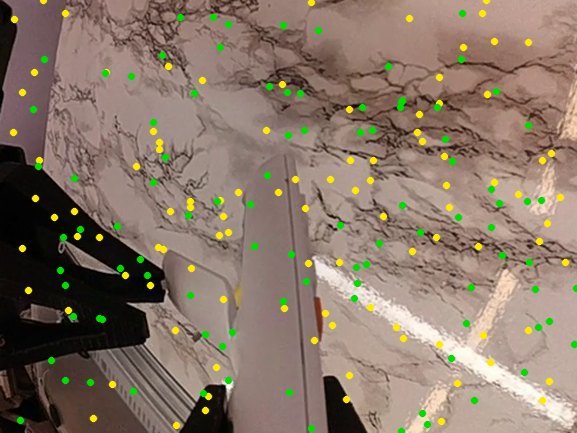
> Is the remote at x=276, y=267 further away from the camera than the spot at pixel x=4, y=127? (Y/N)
N.
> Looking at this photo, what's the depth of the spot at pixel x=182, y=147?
13.4 inches.
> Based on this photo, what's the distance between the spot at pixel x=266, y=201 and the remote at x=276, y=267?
1.2 inches.
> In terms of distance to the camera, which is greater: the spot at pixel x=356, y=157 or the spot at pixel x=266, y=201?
The spot at pixel x=356, y=157.
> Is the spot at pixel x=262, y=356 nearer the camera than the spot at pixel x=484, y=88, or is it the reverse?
The spot at pixel x=262, y=356.
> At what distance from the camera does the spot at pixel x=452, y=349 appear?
8.3 inches.
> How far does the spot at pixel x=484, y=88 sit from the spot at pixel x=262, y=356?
6.8 inches.
